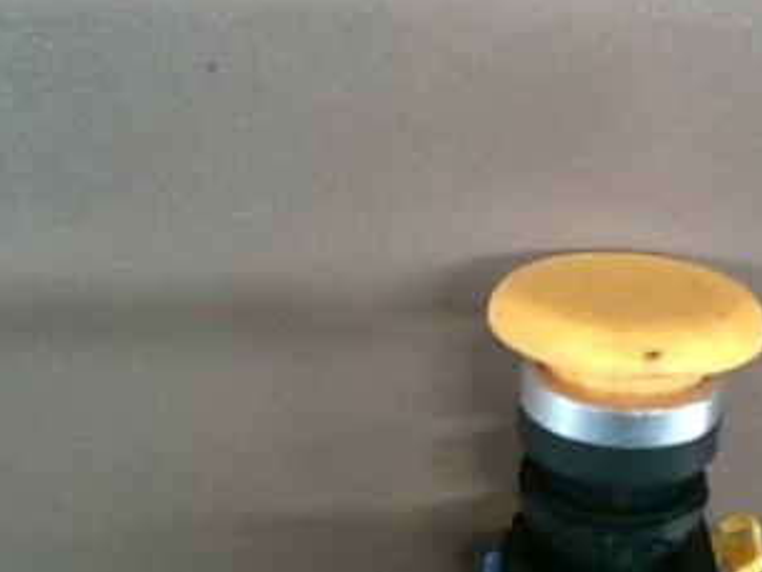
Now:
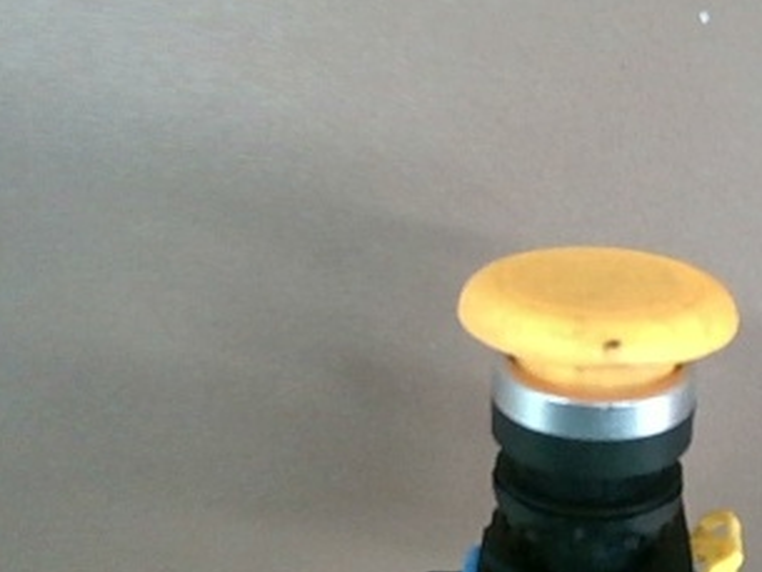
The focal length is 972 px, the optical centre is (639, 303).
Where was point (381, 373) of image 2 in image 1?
out of view
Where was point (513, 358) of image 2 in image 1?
moved
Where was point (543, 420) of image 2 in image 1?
moved
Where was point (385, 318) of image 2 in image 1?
out of view
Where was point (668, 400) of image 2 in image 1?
moved
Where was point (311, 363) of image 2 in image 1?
out of view
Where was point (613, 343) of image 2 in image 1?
moved
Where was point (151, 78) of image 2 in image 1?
out of view
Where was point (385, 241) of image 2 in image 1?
out of view
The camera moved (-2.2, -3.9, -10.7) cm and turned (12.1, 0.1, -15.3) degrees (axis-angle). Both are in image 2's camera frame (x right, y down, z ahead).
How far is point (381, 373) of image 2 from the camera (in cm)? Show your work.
Same point in image 1: out of view, so can't triangulate
Estimated depth ≈ 25.0 cm
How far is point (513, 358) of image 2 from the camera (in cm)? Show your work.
Same point in image 1: it moved, so can't triangulate
Estimated depth ≈ 13.1 cm
